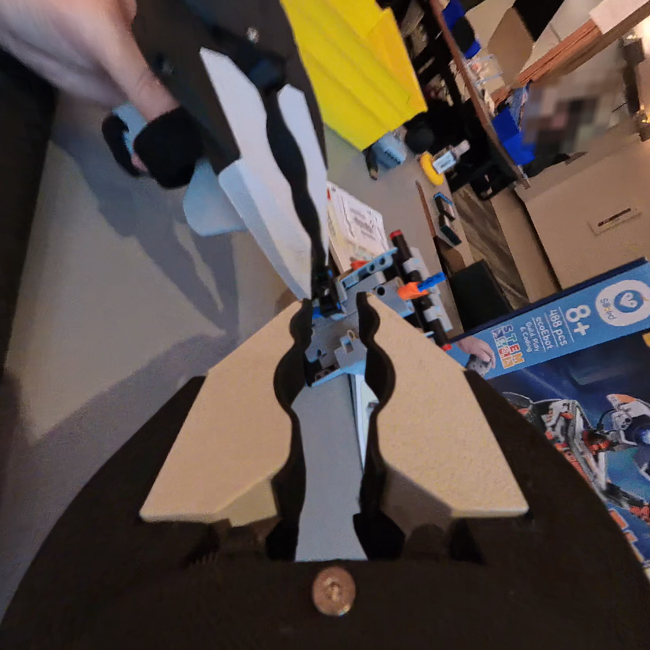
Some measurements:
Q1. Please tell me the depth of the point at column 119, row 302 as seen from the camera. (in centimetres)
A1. 20.5 cm

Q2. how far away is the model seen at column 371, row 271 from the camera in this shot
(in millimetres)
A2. 226 mm

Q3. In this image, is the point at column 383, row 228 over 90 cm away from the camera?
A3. no

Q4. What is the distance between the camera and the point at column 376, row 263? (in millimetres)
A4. 222 mm

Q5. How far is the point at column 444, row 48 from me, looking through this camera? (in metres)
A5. 2.417 m

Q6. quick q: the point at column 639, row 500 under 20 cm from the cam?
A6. no

